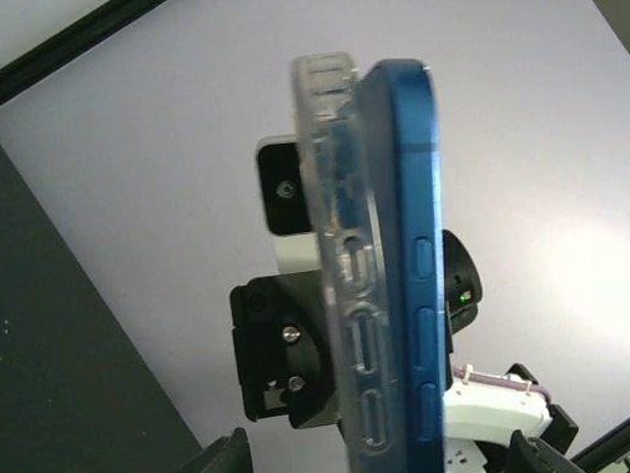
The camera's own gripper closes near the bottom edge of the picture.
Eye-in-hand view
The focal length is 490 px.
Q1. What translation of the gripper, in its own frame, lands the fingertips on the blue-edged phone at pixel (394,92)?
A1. 0.2 cm right, then 6.7 cm up, then 0.9 cm forward

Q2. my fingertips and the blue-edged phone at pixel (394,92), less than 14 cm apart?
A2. Yes

